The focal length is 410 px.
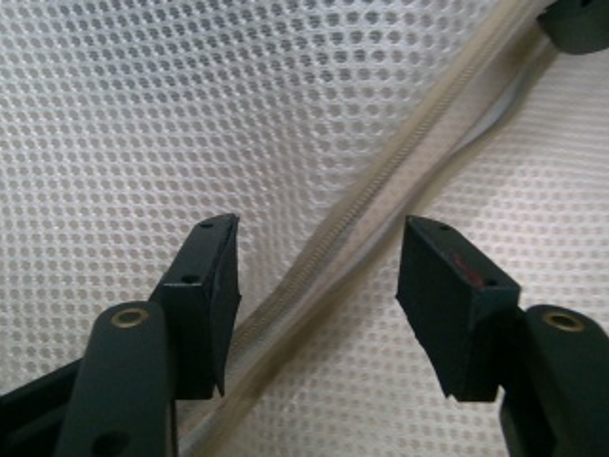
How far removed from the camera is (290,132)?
11.3cm

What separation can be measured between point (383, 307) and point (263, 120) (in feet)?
0.219

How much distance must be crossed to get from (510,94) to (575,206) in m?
0.050

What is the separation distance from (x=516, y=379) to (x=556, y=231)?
101mm

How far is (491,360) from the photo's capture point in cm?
7.4

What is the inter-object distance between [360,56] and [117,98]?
7.7 centimetres

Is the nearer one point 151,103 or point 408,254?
point 408,254

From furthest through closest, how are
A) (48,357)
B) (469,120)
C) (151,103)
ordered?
(469,120) > (151,103) > (48,357)

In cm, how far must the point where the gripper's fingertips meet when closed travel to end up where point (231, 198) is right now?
3.0

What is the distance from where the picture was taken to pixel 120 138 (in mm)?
122

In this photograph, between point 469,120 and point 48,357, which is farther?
point 469,120

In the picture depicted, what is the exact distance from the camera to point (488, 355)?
0.240 ft

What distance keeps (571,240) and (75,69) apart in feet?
0.594

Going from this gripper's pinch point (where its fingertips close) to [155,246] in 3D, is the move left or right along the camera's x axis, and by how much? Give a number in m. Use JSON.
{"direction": "left", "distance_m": 0.044}

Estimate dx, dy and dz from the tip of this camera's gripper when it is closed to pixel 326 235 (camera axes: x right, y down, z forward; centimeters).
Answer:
(0.3, -0.6, 0.5)

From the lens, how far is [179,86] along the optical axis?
0.128 meters

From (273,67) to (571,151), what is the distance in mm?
121

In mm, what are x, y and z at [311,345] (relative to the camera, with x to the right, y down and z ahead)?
(2, 36, 126)

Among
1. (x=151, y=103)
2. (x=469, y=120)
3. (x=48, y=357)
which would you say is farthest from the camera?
(x=469, y=120)

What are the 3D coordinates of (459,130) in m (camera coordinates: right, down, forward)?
(0.059, -0.037, 0.160)

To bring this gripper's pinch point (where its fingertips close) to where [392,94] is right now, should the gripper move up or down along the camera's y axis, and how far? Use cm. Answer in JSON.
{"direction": "up", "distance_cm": 4.5}

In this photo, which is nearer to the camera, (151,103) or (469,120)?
(151,103)

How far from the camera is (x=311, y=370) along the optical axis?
0.410ft

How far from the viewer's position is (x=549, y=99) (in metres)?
0.168

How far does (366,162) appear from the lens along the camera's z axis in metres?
0.123

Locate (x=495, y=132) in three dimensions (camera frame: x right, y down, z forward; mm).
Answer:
(73, -37, 162)

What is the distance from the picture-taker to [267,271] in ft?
0.369
